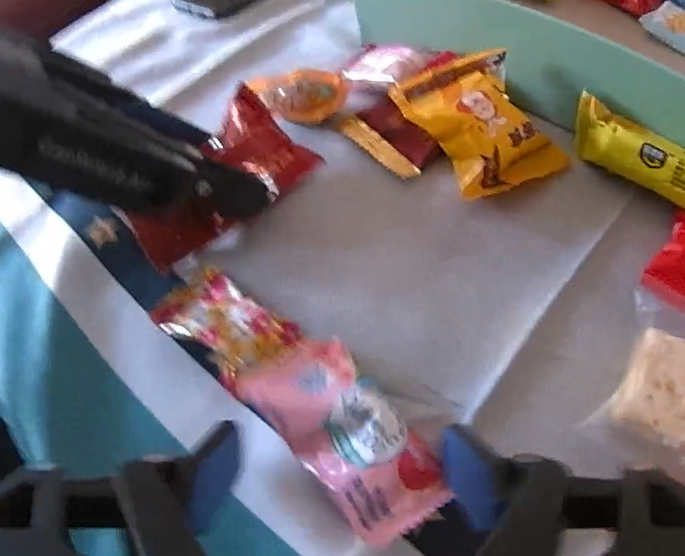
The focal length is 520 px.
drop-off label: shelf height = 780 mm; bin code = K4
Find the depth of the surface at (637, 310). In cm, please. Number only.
17.8

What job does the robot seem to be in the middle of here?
It seems to be picking up or sorting small wrapped snacks.

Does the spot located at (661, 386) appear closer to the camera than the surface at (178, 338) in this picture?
yes

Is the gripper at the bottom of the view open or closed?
The gripper is open, with a gap between its two fingers.

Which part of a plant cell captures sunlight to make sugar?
The chloroplast

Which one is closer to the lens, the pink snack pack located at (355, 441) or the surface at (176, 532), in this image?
surface at (176, 532)

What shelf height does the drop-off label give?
780 mm

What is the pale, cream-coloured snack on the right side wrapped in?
It is in a clear plastic wrapper.

